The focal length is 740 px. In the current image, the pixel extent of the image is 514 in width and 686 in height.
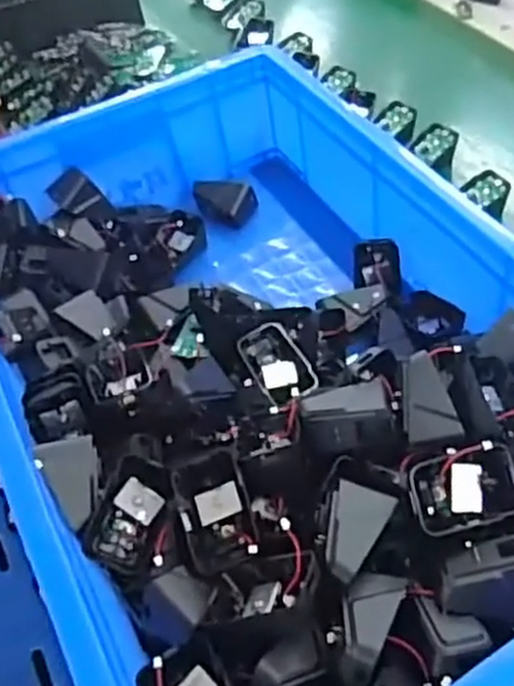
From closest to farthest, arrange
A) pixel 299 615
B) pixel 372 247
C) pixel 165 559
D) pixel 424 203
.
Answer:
pixel 299 615 < pixel 165 559 < pixel 424 203 < pixel 372 247

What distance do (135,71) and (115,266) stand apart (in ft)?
1.321

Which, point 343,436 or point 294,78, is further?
point 294,78

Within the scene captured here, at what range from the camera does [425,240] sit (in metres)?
0.656

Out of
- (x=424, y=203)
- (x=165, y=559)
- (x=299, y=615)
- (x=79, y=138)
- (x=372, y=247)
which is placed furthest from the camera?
(x=79, y=138)

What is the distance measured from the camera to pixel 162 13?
1285mm

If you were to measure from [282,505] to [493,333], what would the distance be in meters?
0.202

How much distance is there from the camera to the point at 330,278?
764mm

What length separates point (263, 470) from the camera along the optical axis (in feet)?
1.704

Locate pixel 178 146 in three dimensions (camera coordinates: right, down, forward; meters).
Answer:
(-0.085, -0.217, 0.818)

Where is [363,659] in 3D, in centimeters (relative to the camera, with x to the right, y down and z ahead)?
(5.7, 16.6, 39.5)

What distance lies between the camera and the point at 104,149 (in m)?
0.785

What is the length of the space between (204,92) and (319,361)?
0.339 meters

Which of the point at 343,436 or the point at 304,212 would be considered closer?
the point at 343,436

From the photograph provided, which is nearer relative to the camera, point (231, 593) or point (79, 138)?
point (231, 593)

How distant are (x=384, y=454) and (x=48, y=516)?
0.217 m

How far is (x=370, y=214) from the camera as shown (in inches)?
28.59

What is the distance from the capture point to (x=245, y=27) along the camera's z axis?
1.132 metres

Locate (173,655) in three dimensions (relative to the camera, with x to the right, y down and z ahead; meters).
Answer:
(-0.045, 0.175, 0.434)

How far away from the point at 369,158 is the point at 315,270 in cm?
14.2

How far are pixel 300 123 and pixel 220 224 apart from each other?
13.9cm

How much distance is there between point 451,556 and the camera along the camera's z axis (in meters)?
0.434

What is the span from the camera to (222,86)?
2.619ft
